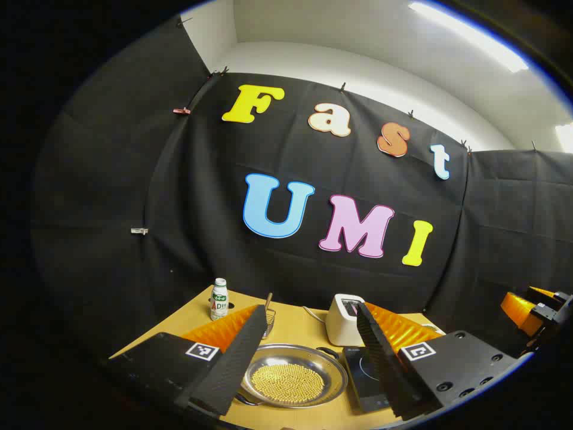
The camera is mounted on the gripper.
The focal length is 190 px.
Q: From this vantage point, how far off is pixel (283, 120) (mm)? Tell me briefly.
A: Along the camera's viewing axis, pixel (283, 120) is 925 millimeters out.
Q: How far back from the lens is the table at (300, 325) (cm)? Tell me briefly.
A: Seen from the camera, the table at (300, 325) lies at a depth of 67.4 centimeters.
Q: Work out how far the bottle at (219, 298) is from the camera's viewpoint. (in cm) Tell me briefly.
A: The bottle at (219, 298) is at a depth of 56.9 centimeters.
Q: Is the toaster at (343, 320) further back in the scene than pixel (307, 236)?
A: No
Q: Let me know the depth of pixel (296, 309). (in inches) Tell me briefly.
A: Pixel (296, 309) sits 31.9 inches from the camera.
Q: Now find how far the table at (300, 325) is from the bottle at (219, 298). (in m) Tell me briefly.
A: The table at (300, 325) lies at a distance from the bottle at (219, 298) of about 0.357 meters.
